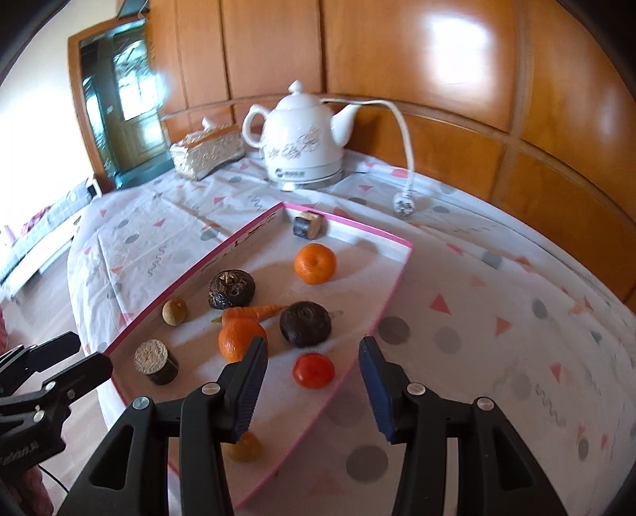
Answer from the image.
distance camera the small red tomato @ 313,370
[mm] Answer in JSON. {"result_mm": 164}
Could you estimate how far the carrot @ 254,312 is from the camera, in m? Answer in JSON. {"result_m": 0.213}
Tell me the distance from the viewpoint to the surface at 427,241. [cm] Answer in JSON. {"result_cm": 28.2}
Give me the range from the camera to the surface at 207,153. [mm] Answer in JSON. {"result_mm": 492}
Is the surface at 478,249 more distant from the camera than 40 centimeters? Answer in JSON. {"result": false}
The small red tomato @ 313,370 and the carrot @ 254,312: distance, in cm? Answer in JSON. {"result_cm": 7.9}
